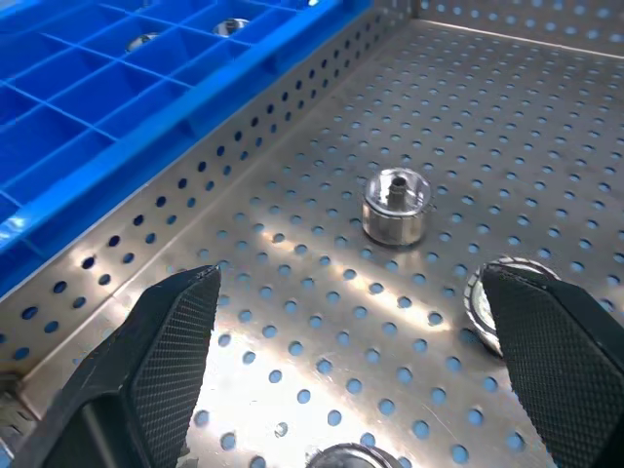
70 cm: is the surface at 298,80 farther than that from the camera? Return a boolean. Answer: False
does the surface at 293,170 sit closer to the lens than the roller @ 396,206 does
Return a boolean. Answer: False
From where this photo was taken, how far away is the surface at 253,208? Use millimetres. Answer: 252
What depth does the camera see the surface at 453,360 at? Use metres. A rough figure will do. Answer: 0.18
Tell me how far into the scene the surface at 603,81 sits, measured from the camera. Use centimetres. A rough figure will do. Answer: 30
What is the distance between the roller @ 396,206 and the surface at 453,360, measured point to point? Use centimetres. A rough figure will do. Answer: 8
